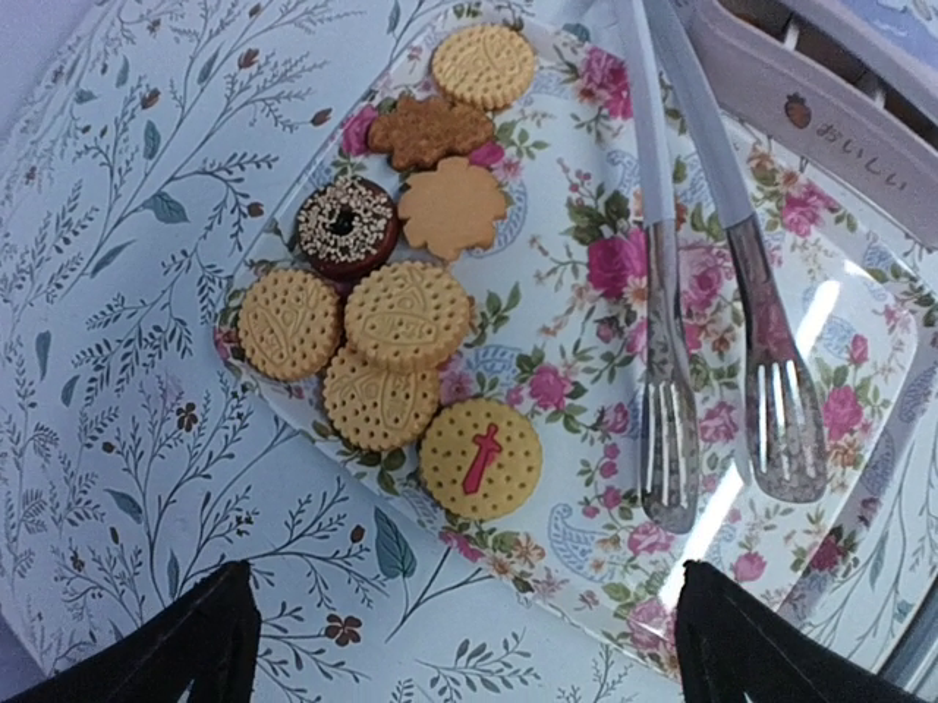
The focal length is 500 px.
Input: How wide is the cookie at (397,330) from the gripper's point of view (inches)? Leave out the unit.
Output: 1.8
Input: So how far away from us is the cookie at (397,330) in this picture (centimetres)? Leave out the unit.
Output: 18.3
